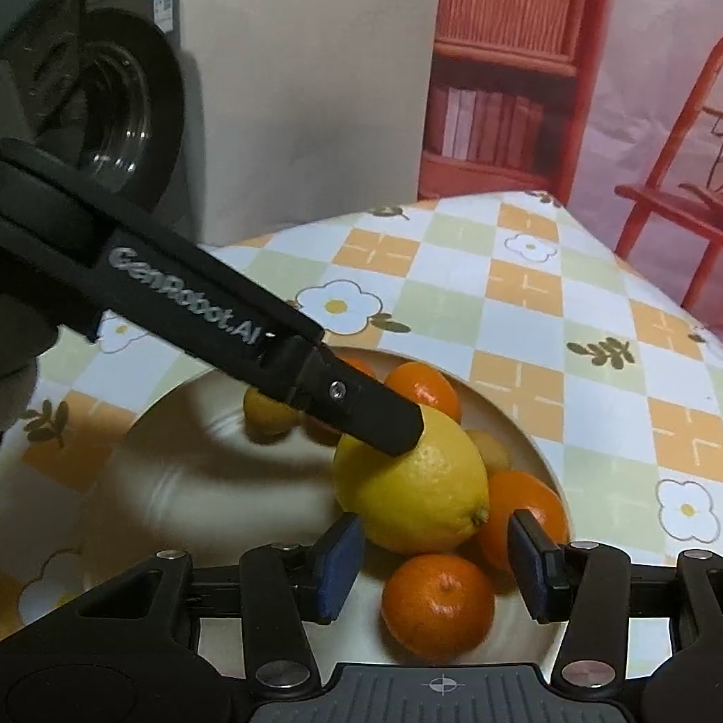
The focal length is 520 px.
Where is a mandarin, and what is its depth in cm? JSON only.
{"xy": [437, 602], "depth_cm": 16.8}
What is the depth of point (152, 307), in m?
0.10
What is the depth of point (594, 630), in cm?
6.7
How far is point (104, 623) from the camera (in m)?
0.06
